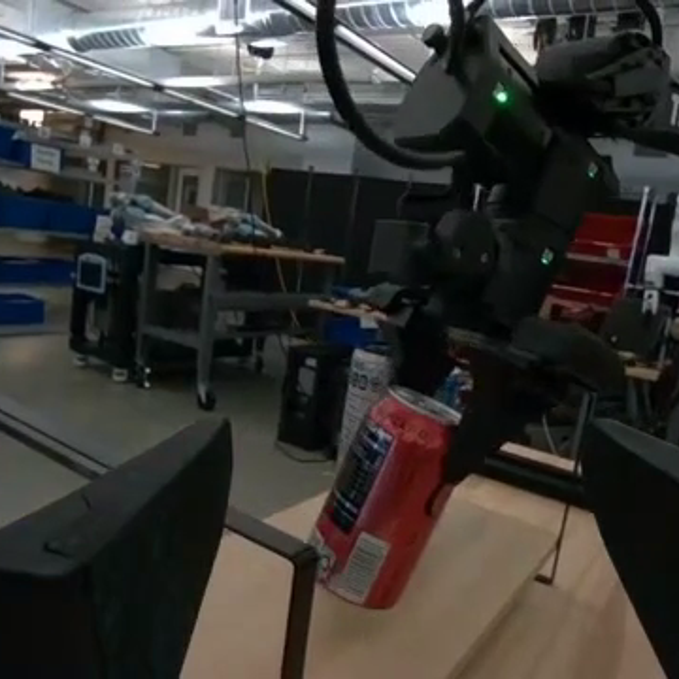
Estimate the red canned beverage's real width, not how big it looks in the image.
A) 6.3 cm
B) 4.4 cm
A) 6.3 cm
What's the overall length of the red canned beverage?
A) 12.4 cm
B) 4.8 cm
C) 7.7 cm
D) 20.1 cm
A) 12.4 cm
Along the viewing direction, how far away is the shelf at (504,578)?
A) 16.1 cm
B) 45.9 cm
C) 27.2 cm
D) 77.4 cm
B) 45.9 cm
